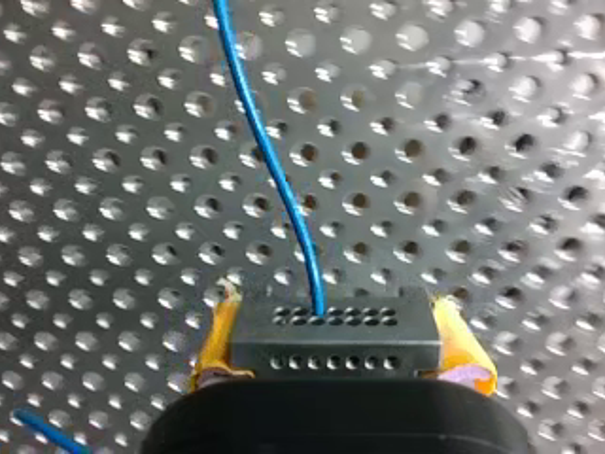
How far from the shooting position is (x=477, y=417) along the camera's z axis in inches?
3.28

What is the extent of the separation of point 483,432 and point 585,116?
0.516 feet

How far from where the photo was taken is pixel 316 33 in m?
0.208

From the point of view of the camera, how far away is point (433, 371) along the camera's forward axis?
11.8 cm

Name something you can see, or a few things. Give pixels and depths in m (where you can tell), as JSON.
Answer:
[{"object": "connector", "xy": [335, 328], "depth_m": 0.123}, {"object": "table", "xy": [535, 190], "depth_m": 0.210}, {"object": "blue cable", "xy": [276, 171]}]

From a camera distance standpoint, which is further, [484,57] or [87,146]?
[87,146]

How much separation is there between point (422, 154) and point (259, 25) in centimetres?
7.6

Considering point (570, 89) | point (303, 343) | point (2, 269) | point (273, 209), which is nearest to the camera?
point (303, 343)

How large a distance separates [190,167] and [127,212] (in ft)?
0.111

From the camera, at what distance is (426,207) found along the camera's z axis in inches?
8.59

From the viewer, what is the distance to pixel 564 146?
20.5 centimetres

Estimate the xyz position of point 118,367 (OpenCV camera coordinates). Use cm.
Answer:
(-8.3, 6.3, 25.8)

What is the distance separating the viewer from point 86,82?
0.226m

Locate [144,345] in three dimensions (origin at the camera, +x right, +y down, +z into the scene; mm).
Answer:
(-69, 52, 253)

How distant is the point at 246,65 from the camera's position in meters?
0.215

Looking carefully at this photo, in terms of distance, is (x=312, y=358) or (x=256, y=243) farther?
(x=256, y=243)

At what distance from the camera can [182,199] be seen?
23.3 centimetres

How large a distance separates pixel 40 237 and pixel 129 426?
9.5cm
